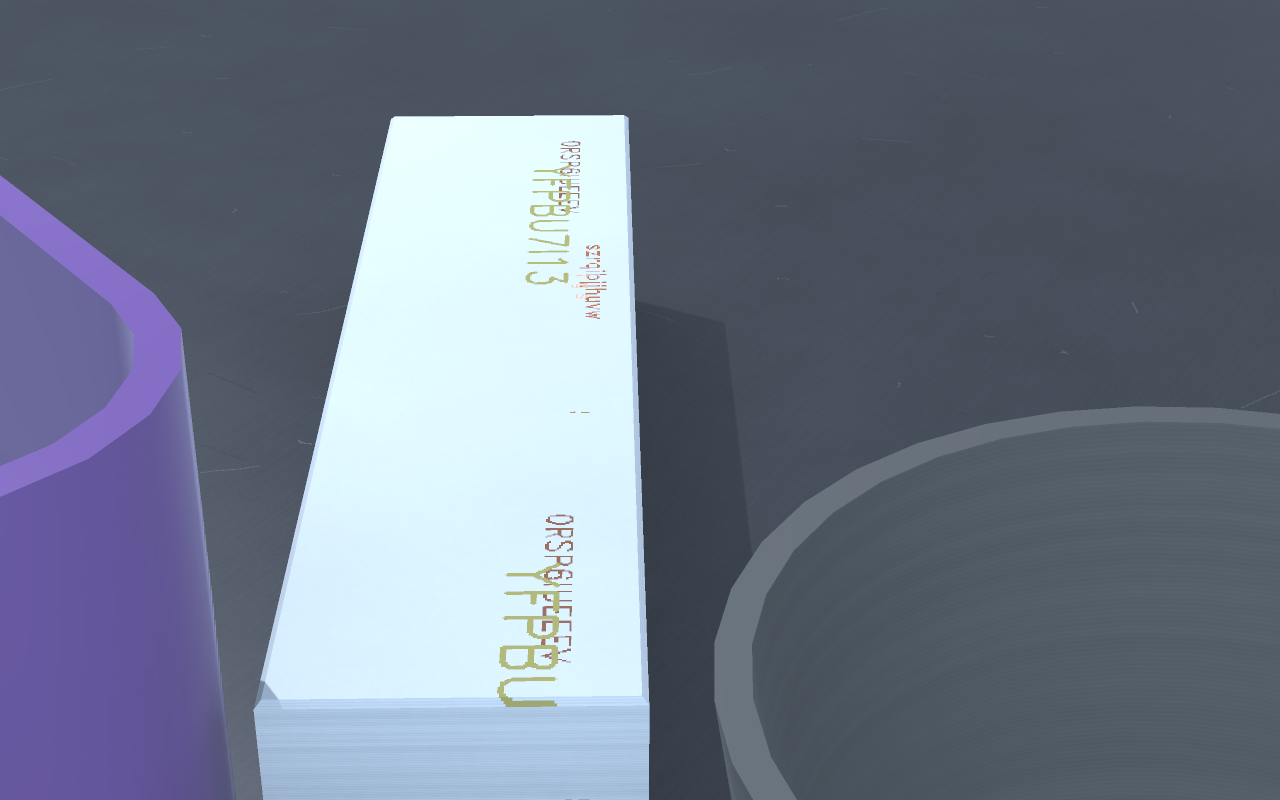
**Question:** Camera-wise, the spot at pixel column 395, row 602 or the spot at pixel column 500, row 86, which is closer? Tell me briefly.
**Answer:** The spot at pixel column 395, row 602 is nearer.

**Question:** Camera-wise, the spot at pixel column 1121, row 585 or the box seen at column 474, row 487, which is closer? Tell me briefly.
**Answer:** The spot at pixel column 1121, row 585 is nearer.

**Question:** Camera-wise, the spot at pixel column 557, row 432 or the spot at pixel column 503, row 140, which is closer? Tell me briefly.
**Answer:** The spot at pixel column 557, row 432 is nearer.

